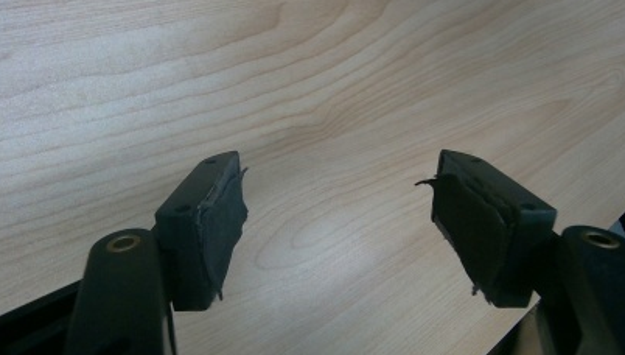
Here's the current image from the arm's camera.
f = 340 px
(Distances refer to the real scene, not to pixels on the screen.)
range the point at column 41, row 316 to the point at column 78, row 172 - 10 centimeters.
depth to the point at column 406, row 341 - 20 centimeters.
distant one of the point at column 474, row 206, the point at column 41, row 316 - The point at column 474, row 206.
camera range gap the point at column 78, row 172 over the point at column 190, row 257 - 7 centimeters.
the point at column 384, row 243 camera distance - 20 centimeters.
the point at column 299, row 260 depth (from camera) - 18 centimeters.
